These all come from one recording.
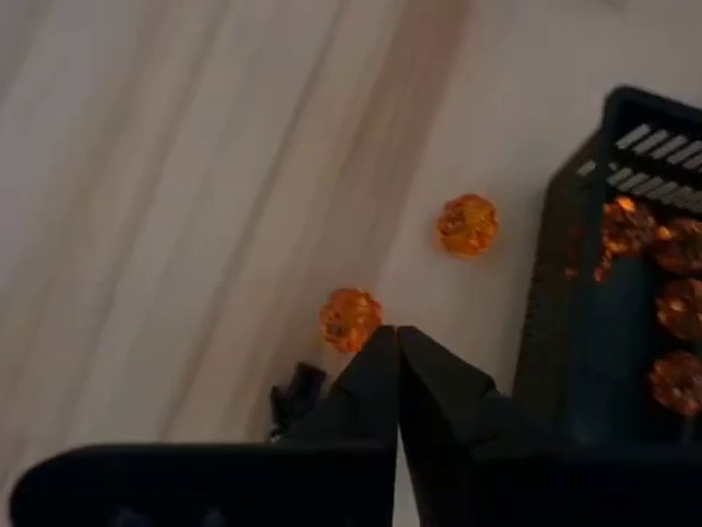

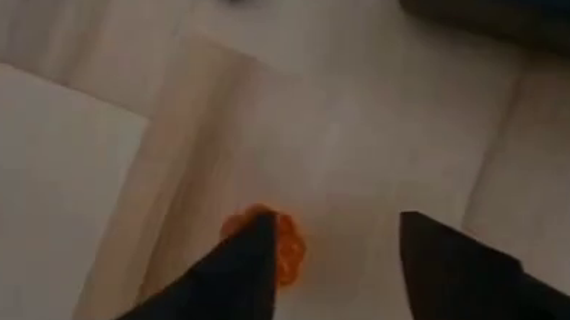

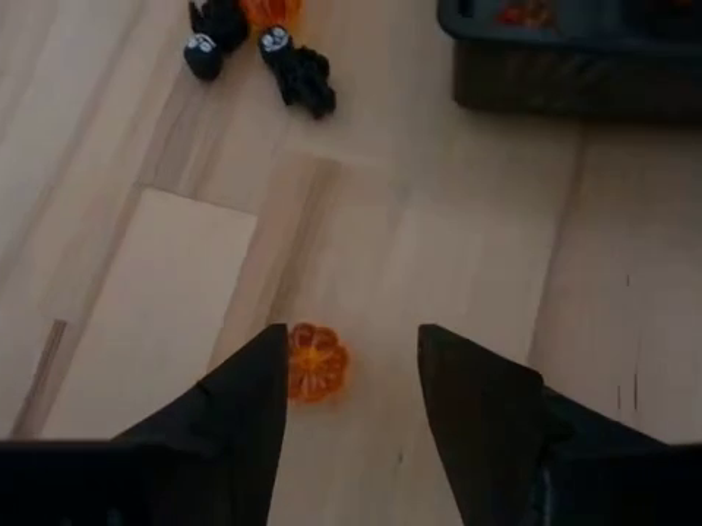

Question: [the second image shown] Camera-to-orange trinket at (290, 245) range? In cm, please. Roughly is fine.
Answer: 13 cm

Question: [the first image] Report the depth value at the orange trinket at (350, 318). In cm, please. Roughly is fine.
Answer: 16 cm

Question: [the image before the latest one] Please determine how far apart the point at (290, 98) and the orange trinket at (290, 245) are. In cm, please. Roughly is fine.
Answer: 4 cm

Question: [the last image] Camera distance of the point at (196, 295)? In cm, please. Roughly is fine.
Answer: 15 cm

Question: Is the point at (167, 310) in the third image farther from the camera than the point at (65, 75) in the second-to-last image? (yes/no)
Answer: Yes

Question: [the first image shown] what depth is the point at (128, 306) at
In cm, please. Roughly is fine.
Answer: 16 cm

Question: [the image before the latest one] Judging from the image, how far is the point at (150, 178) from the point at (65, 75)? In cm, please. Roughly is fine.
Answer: 3 cm

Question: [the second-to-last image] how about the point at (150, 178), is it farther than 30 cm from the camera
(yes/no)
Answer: No

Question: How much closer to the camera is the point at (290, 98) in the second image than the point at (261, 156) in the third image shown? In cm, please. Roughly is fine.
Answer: 3 cm

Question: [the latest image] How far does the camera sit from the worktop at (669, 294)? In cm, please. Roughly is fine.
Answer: 15 cm

